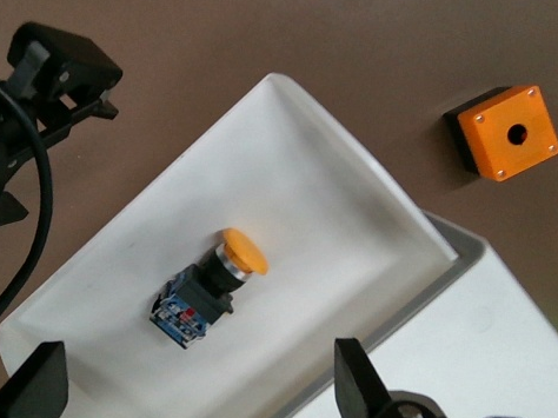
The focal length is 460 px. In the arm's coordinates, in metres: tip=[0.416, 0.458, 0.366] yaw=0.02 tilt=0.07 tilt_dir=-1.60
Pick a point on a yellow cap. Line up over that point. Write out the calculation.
Yellow cap: pixel (243, 251)
Where the gripper would land: (213, 231)
Gap right in the picture ≈ 0.020 m
Gap up in the picture ≈ -0.005 m
Picture right, in the arm's axes = (cos(yaw), sin(yaw)) = (cos(0.02), sin(0.02)) = (1.000, 0.020)
Picture up, in the arm's axes = (-sin(yaw), cos(yaw)) = (-0.020, 1.000)
Move = gap right · picture right + gap up · picture up = 0.020 · (1.000, 0.020) + (-0.005) · (-0.020, 1.000) = (0.020, -0.005) m
Target = tip + move = (0.416, 0.458) + (0.020, -0.005) = (0.436, 0.453) m
Length of the move = √(0.020² + (-0.005)²) = 0.021 m
Lined up already (within 0.02 m)? 0.021 ≥ 0.02, so no
